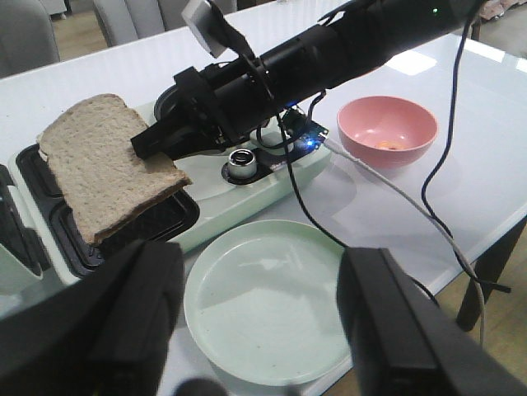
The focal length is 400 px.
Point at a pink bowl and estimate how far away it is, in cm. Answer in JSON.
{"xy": [387, 131], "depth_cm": 61.1}
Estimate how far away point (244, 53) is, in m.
0.370
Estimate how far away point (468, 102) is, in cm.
69.5
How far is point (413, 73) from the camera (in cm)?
77.3
